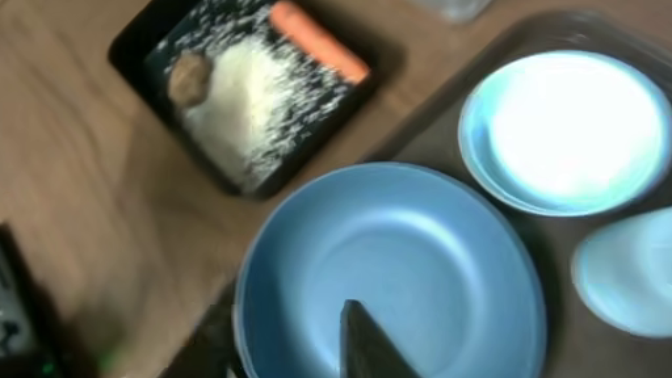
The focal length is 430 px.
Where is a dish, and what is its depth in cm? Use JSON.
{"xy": [386, 238], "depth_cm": 34.1}
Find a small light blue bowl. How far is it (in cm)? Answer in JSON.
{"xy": [607, 99], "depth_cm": 29.9}
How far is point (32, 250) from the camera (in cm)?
48.1
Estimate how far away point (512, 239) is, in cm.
28.8
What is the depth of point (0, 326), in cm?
43.0
